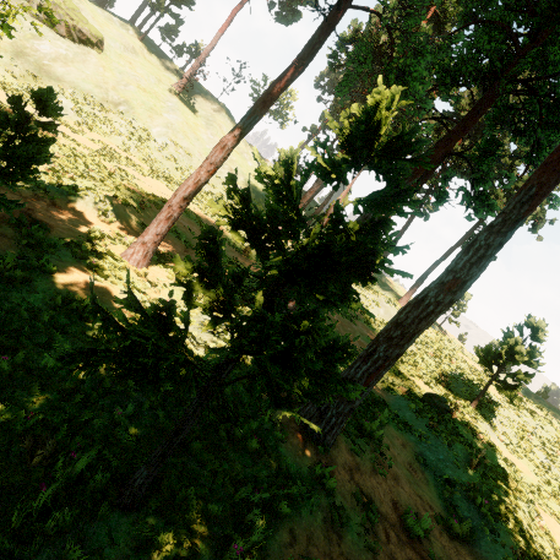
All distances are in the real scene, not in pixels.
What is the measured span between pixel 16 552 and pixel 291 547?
405 cm

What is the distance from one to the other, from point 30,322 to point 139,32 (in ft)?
198

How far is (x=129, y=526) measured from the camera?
5.36 metres

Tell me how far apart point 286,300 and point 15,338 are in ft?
16.4

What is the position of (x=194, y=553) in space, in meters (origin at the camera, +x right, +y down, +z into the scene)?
(-1.09, 3.52, 5.65)

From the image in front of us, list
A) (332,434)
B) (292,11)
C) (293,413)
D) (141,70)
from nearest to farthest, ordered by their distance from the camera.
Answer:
(293,413) < (332,434) < (141,70) < (292,11)

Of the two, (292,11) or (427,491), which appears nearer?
(427,491)

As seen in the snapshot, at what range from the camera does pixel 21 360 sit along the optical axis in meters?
6.60

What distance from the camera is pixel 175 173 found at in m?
34.8

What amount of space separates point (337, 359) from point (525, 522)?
1273cm

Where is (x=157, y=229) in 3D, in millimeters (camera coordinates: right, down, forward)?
(-3850, -1677, 12679)

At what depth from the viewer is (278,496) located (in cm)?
737

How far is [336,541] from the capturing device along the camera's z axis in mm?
7791

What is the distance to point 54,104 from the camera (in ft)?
27.5

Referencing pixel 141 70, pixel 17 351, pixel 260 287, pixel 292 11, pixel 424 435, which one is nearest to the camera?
pixel 260 287

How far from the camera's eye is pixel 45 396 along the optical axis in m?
6.53

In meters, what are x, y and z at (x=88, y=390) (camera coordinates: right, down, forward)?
(-3.19, 1.80, 7.12)

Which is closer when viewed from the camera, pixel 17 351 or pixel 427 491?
pixel 17 351

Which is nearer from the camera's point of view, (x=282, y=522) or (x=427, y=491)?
(x=282, y=522)

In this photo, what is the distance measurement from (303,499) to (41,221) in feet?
32.7

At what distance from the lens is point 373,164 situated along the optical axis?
16.7ft

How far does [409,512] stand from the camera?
1000 centimetres

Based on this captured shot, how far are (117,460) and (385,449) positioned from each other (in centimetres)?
890
